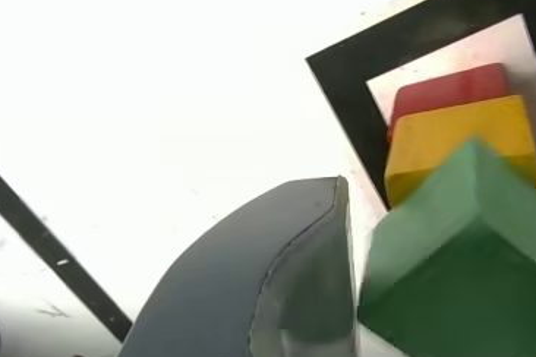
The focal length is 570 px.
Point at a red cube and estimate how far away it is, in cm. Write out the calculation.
Position in the image: (450, 91)
Edges: (392, 111), (506, 74)
Apparent size = √((506 - 392)² + (111 - 74)²) = 120 px
Real size ≈ 4.3 cm
Depth = focal length × real size / apparent size = 570 × 4.3 / 120 = 20.4 cm
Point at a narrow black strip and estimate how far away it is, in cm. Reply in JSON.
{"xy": [25, 227], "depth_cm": 29.9}
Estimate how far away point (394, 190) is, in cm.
15.9
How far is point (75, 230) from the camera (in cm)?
29.5
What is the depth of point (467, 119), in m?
0.173
